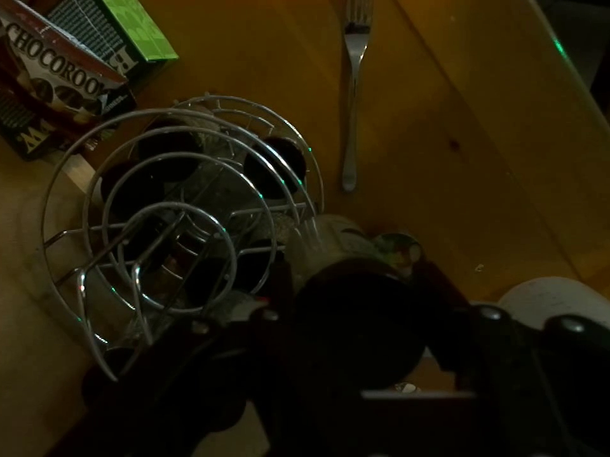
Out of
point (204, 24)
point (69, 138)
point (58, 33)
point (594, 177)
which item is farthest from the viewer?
point (594, 177)

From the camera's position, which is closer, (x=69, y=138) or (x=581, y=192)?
(x=69, y=138)

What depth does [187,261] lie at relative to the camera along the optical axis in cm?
44.9

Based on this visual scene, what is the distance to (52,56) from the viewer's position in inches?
11.57

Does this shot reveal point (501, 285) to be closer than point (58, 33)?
No

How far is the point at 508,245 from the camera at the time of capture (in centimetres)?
45.7

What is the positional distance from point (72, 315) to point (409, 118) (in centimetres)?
31.5

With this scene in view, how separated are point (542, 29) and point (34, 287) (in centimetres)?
43.4

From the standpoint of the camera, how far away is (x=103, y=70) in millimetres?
298

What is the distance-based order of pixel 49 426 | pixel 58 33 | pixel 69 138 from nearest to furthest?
1. pixel 49 426
2. pixel 58 33
3. pixel 69 138

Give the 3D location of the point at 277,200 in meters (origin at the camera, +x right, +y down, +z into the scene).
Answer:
(-0.019, -0.019, 0.312)

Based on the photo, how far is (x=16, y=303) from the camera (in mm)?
287

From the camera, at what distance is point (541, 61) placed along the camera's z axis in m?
0.40

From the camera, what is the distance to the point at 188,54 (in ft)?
1.33

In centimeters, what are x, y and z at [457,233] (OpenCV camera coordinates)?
(14.4, 0.5, 45.6)

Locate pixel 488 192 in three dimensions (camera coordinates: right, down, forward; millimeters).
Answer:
(166, -33, 440)

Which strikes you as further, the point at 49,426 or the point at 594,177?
the point at 594,177

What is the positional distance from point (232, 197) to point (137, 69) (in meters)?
0.12

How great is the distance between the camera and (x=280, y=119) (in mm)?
399

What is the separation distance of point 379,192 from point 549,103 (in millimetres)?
158

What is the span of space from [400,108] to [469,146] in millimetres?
70

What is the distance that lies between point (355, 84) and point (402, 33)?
5.5 cm

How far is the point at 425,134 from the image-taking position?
1.391 ft
